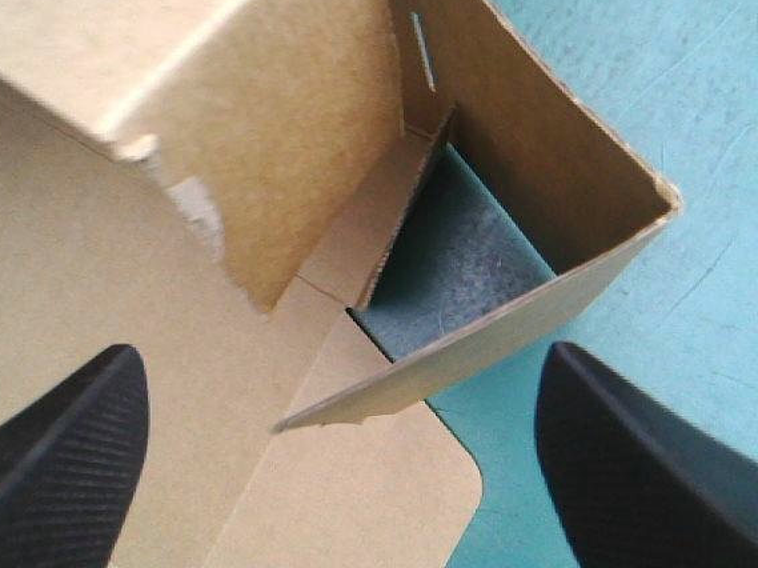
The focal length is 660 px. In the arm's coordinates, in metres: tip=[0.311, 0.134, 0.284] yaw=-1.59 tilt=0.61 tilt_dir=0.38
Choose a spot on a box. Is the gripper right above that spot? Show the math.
Box: at (45, 235)
Going straight down, the gripper lands at: (440, 363)
Error right in the image ≈ -0.230 m
Error up in the image ≈ 0.068 m
Image right, in the arm's axes = (cos(yaw), sin(yaw)) = (cos(-1.59), sin(-1.59)) = (-0.019, -1.000)
Image up, in the arm's axes = (-sin(yaw), cos(yaw)) = (1.000, -0.019)
Move = error right × image right + error up × image up = -0.230 × (-0.019, -1.000) + 0.068 × (1.000, -0.019) = (0.072, 0.229) m
Target = tip + move = (0.311, 0.134) + (0.072, 0.229) = (0.383, 0.363) m
Length of the move = √(0.072² + 0.229²) = 0.240 m
Lined up (within 0.02 m)? 0.240 ≥ 0.02, so no
